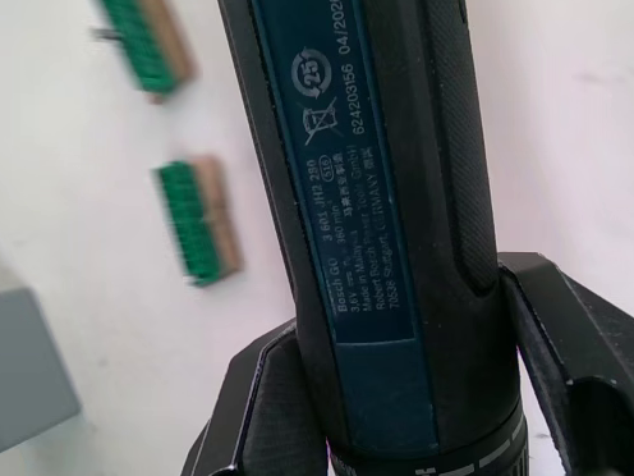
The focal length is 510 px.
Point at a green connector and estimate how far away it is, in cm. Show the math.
Pixel: (178, 178)
Edges: (172, 162), (209, 283)
Apparent size = sqrt((209 - 172)^2 + (283 - 162)^2) = 127 px
True size: about 4.4 cm
Distance = focal length * true size / apparent size = 510 * 4.4 / 127 = 17.7 cm
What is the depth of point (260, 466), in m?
0.064
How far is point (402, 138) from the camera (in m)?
0.064
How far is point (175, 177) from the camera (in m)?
0.174
